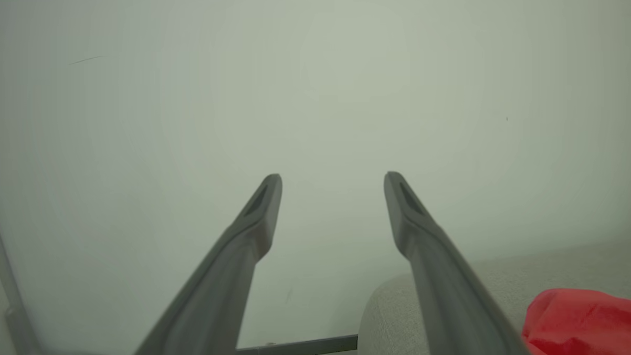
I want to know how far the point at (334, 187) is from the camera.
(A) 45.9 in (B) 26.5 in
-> B
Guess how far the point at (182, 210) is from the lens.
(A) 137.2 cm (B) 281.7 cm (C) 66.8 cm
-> C
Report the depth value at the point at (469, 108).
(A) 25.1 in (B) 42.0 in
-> A
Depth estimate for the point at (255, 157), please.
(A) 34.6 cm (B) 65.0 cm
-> B
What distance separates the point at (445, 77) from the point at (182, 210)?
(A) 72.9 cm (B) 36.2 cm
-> A
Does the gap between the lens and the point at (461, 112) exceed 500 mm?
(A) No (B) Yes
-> B
